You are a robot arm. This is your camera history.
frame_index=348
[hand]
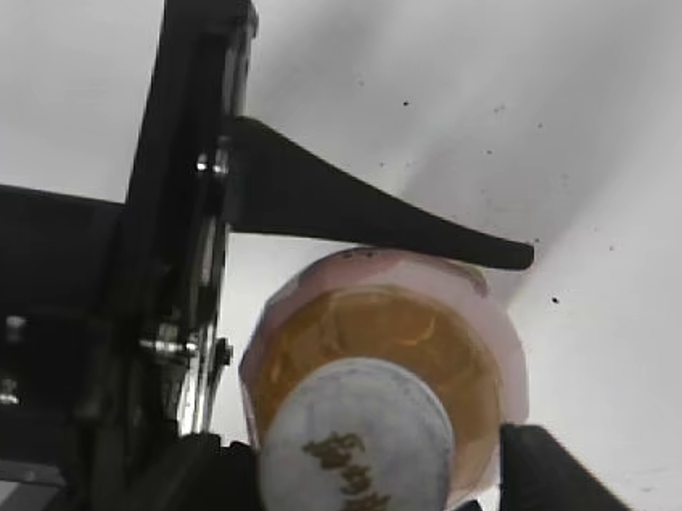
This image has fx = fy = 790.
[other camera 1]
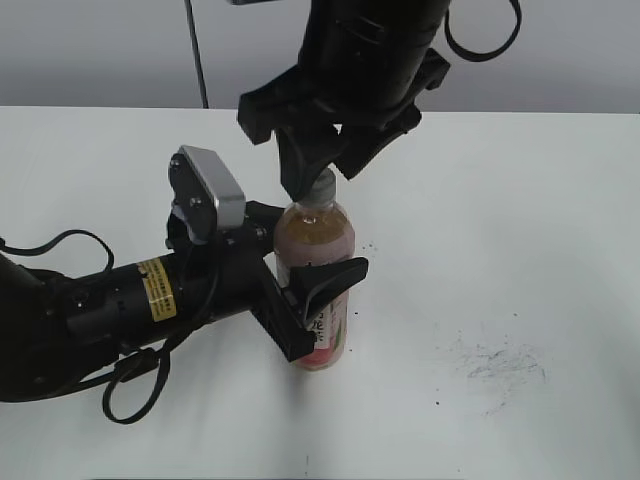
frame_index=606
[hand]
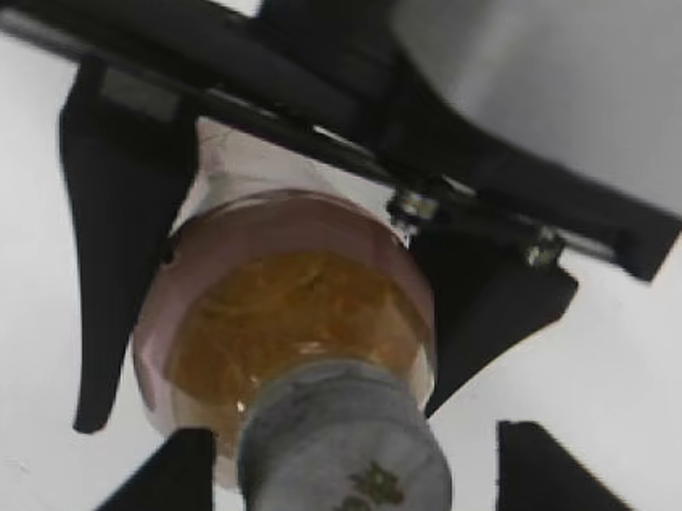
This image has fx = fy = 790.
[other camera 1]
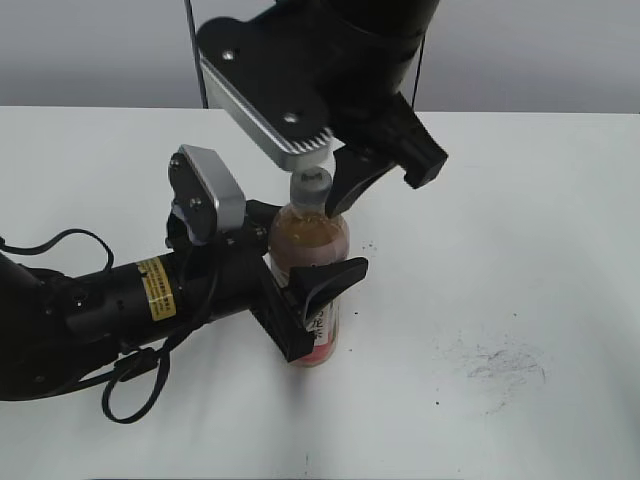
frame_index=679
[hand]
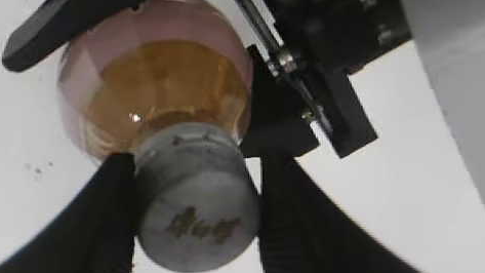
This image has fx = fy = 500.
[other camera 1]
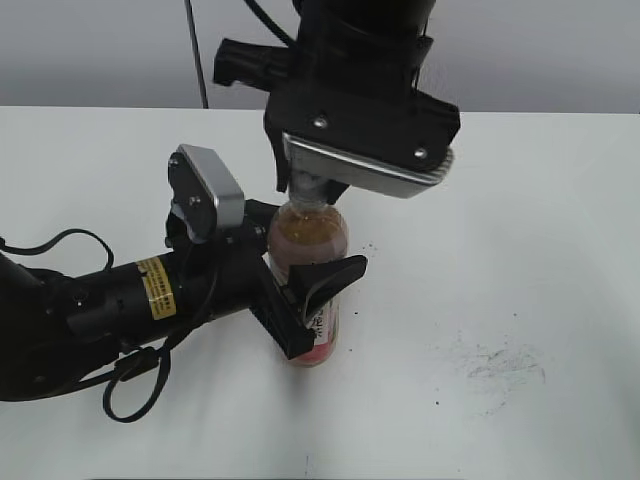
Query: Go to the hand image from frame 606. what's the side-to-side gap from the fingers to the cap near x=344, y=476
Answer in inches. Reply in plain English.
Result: The side-to-side move that centers the gripper on the cap near x=344, y=476 is 0.1 inches left.
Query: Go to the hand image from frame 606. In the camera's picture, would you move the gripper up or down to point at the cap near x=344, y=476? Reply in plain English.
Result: For the fingers to point right at the cap near x=344, y=476, the wrist-cam view says move up.
